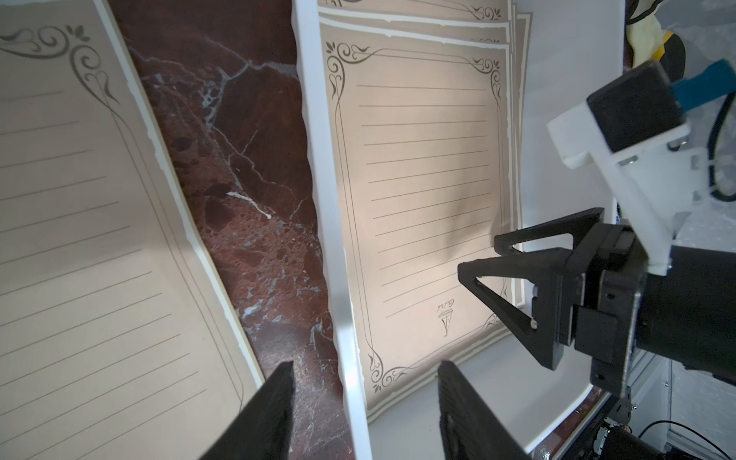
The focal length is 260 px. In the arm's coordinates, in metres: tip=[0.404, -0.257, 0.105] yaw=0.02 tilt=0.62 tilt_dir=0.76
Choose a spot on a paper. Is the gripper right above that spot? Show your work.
Paper: pixel (131, 374)
Spot straight below the gripper: (347, 351)
Offset right in the picture ≈ -0.092 m
Offset up in the picture ≈ -0.024 m
Picture right, in the arm's axes = (cos(yaw), sin(yaw)) = (cos(0.02), sin(0.02)) = (1.000, 0.020)
Picture up, in the arm's axes = (-sin(yaw), cos(yaw)) = (-0.020, 1.000)
Move = offset right × picture right + offset up × picture up = -0.092 × (1.000, 0.020) + (-0.024) × (-0.020, 1.000) = (-0.092, -0.026) m
Goal = tip + move = (0.404, -0.257) + (-0.092, -0.026) = (0.312, -0.283) m
Length of the move = √((-0.092)² + (-0.026)²) = 0.096 m
Lined up (within 0.02 m)? 0.096 ≥ 0.02, so no
